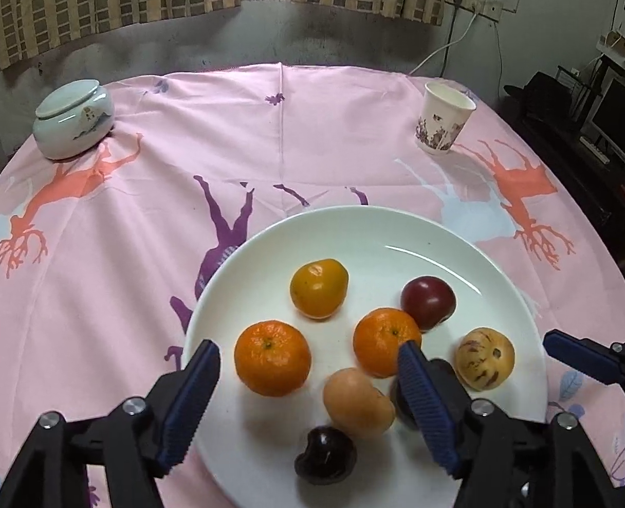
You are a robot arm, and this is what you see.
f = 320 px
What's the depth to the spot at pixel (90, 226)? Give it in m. 0.264 meters, roughly.
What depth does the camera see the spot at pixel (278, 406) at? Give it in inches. The depth is 7.2 inches.
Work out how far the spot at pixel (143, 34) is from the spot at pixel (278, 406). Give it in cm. 111.1 centimeters or so.
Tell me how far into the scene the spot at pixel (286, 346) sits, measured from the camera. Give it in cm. Estimated at 17.2 centimeters.
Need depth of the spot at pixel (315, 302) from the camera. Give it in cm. Roughly 20.6 centimeters from the viewpoint.
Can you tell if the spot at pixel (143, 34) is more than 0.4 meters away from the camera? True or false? true
